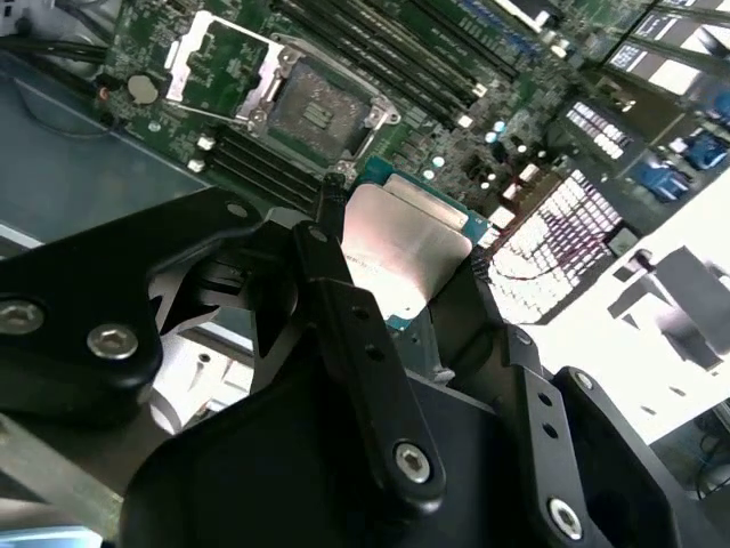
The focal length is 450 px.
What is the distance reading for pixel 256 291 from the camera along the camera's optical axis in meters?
0.107

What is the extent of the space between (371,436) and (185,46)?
27.2 centimetres

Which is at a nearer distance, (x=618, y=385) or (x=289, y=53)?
(x=289, y=53)

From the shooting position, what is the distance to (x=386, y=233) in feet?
0.460

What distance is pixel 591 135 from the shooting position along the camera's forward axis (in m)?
0.271

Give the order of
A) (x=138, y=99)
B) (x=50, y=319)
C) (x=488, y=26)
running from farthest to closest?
1. (x=138, y=99)
2. (x=488, y=26)
3. (x=50, y=319)

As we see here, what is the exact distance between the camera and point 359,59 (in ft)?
0.993

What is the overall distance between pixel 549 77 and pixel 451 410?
0.294 meters

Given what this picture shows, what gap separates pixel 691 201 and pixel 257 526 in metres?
0.217

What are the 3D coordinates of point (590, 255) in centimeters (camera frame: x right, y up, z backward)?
(12.1, 0.9, -24.0)

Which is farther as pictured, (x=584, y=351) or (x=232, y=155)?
(x=584, y=351)

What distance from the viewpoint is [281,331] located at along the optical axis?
0.102m

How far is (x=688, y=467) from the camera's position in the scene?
6.727 ft

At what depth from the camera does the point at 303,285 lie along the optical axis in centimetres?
9.3

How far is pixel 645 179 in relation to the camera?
22.4 centimetres

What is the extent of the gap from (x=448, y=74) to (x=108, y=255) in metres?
0.282

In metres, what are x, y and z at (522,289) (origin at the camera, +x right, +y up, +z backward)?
(0.152, -0.017, -0.429)

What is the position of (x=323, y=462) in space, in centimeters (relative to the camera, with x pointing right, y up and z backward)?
(-0.6, -2.8, -6.5)

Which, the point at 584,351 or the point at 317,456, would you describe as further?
the point at 584,351

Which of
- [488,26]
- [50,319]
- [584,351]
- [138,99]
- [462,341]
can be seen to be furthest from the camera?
[584,351]

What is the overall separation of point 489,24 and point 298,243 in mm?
258

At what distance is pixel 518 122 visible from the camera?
1.060ft

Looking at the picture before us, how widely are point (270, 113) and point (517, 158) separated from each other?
183 millimetres
